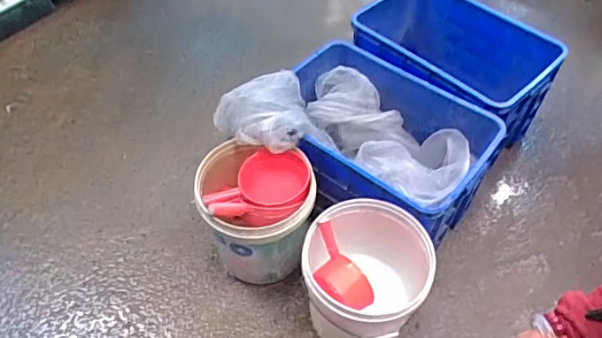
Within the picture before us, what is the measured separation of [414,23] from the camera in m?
2.163

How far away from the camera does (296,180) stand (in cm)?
134.2

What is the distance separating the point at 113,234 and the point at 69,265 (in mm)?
160

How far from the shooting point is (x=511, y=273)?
5.224 ft

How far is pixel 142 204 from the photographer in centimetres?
170.8

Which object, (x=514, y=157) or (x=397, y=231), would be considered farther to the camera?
(x=514, y=157)

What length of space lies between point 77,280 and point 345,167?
0.878 metres

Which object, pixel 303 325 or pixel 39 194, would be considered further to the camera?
pixel 39 194

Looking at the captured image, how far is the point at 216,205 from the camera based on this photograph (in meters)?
1.263

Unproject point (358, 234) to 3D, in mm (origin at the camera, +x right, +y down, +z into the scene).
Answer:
(148, 171, 1289)

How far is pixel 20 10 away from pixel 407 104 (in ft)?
5.341

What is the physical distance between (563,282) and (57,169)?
5.726 ft

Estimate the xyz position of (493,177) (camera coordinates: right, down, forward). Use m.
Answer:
(0.723, 0.032, 1.869)

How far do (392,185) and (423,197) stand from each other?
9.3 centimetres

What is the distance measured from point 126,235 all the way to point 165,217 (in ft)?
0.455

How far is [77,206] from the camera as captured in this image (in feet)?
5.531

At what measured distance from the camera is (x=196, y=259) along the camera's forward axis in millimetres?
1566

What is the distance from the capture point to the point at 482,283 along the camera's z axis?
5.106ft

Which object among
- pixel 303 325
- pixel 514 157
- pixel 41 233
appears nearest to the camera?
pixel 303 325

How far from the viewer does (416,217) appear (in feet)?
4.258

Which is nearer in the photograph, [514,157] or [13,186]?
[13,186]

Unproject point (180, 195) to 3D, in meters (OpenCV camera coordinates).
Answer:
(-0.420, 0.094, 1.728)

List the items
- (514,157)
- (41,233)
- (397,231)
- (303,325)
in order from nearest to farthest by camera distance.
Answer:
(397,231) → (303,325) → (41,233) → (514,157)
